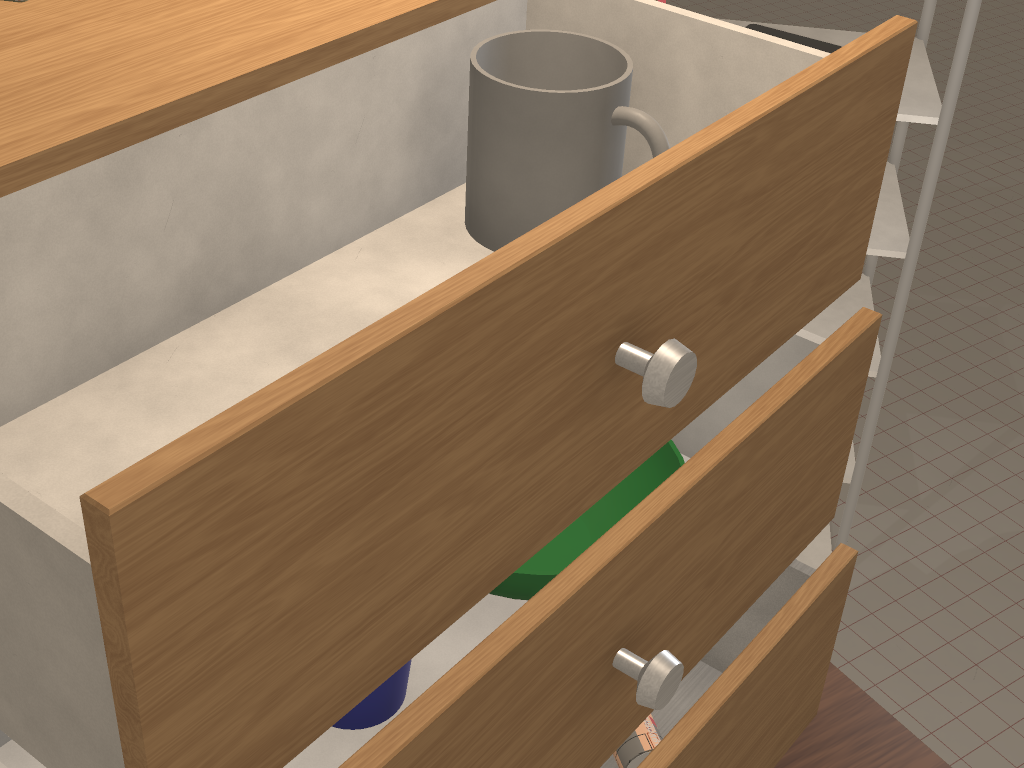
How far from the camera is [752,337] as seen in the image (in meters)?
0.67

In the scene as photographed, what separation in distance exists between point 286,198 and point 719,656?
1.486 feet

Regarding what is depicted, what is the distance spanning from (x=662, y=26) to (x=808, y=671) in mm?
404

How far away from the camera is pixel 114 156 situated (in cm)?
61.3

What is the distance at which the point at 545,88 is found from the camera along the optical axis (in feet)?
2.61

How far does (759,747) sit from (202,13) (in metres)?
0.53

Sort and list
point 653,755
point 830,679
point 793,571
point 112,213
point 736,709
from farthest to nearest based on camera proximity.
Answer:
point 830,679 > point 793,571 > point 736,709 > point 653,755 > point 112,213

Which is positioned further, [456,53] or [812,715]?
[812,715]

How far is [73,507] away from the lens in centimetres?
58.0

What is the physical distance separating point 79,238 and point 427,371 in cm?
23.9

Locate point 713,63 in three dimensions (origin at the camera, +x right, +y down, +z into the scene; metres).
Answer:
(0.109, -0.173, 0.755)

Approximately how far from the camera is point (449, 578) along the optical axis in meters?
0.52

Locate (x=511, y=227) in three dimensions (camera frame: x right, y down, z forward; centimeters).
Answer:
(0.0, -8.5, 75.7)

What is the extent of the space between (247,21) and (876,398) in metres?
1.65

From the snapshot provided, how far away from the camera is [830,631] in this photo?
0.88 m

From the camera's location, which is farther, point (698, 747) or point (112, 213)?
point (698, 747)

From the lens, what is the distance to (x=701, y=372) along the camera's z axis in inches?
25.11

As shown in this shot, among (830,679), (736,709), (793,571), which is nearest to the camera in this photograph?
(736,709)

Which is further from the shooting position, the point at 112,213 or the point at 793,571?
the point at 793,571

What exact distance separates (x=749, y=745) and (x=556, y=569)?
16.1 centimetres

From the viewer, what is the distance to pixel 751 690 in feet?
2.56

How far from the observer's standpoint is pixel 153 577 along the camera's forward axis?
0.38 m

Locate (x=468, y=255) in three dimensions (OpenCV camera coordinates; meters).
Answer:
(-0.024, -0.071, 0.766)
